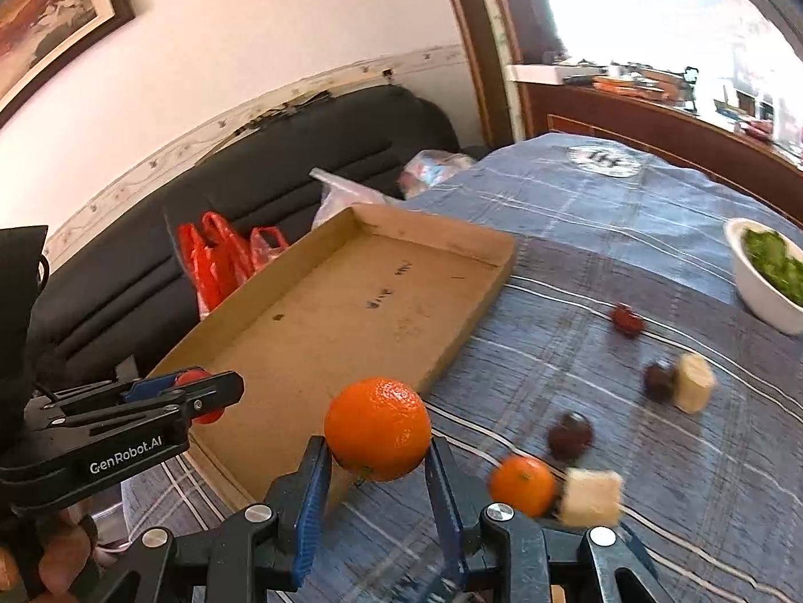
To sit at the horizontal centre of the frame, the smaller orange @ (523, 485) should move left.
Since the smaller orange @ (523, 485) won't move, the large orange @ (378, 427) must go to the right in the image to meet it.
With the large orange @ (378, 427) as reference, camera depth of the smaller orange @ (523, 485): farther.
